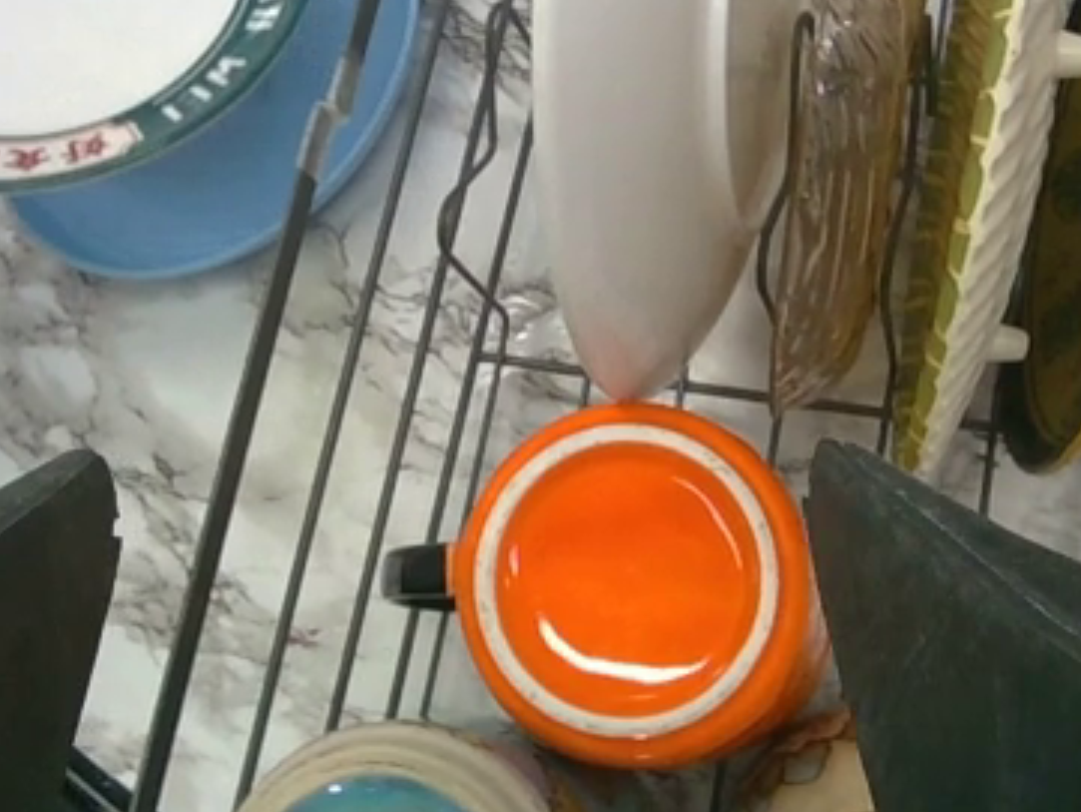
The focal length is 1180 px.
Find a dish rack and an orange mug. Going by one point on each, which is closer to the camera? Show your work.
Dish rack: pixel (447, 301), depth: about 42.6 cm
Orange mug: pixel (627, 576), depth: about 26.6 cm
Comparison: 26.6 < 42.6
Closer to the camera: orange mug
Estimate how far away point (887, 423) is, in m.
0.341
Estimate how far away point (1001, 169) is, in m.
0.205
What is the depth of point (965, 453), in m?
0.351
